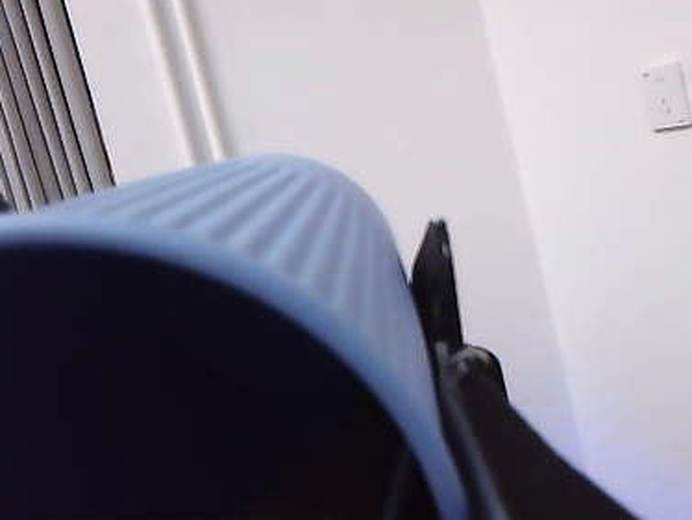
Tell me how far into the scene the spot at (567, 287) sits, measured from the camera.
It's about 4.5 ft away.
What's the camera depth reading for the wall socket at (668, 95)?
Close to 3.4 ft.
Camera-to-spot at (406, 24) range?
4.4 ft from the camera.
